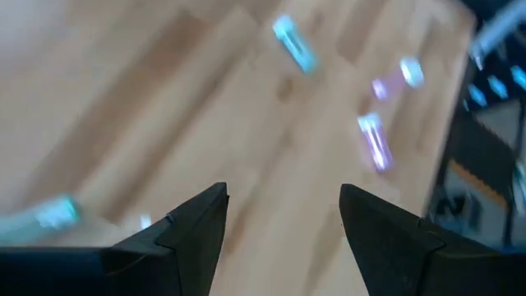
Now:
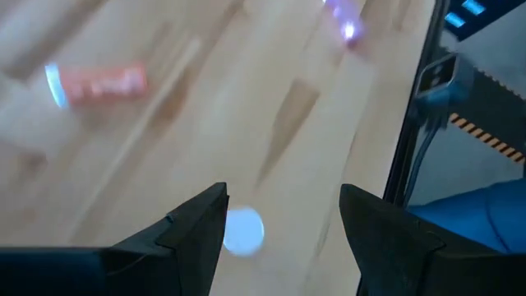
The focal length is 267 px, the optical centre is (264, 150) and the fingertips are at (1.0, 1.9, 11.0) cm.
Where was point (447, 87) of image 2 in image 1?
[458, 221]
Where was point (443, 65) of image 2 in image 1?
[455, 202]
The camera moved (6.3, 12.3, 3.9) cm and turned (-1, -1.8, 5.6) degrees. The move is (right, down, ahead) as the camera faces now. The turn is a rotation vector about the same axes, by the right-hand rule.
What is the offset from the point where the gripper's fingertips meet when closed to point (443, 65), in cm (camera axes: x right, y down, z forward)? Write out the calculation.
Match in image 1: (455, 202)
Lens distortion: small
With the camera's turn undone = (455, 202) rotated by (1, 1.8, -5.6) degrees = (472, 179)
Disparity in y = 179 - 65 = 114 px
Pixels from centre = 179 - 150 = 29 px
Depth = (focal length * move down - pixels from centre * move ahead) / disparity = (267 * 12.3 - 29 * 3.9) / 114 = (3284.1 - 113.1) / 114 = 3171 / 114 = 27.8 cm
Right of the camera ~ 18.9 cm
Down from the camera ~ -8.9 cm
Offset = (right, down, depth) - fingertips = (18.9, -8.9, 27.8) - (1.0, 1.9, 11.0) = (17.9, -10.8, 16.8) cm
Is that point where the fingertips would close? no
